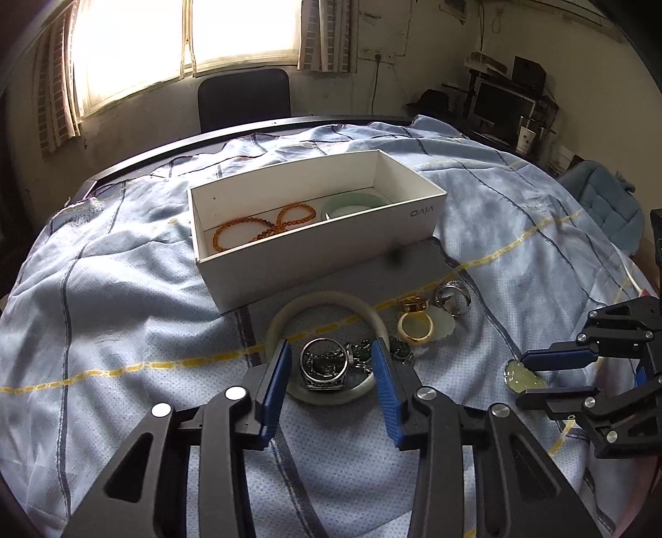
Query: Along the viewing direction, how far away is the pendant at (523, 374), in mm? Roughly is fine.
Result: 124 mm
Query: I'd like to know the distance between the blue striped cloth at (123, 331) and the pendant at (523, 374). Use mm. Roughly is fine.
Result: 272 mm
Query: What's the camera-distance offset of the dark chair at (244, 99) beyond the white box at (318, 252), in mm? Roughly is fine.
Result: 722 mm
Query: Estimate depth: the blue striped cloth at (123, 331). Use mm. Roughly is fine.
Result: 131 mm
